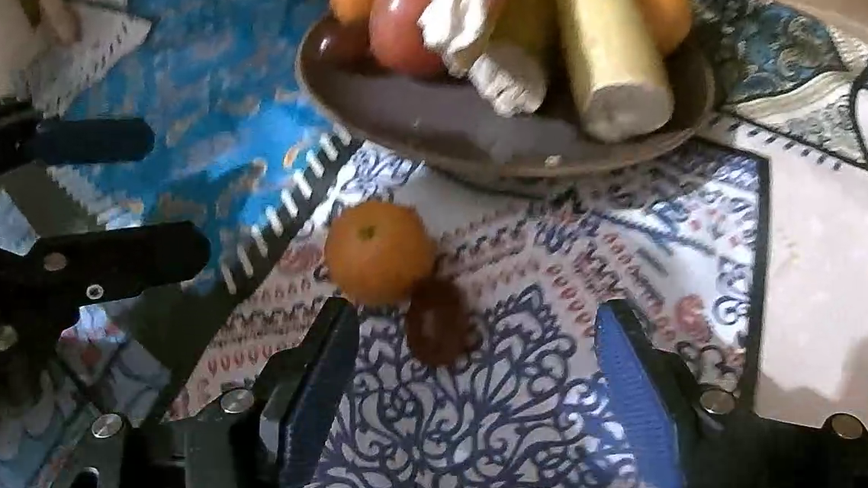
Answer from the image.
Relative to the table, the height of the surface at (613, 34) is 54mm.
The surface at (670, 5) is 43mm above the table.
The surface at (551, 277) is 0mm above the table.
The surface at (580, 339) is 0mm above the table.
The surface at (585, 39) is 50mm above the table.
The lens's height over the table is 132mm.
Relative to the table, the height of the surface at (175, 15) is 16mm.
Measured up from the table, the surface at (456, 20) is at 71mm.
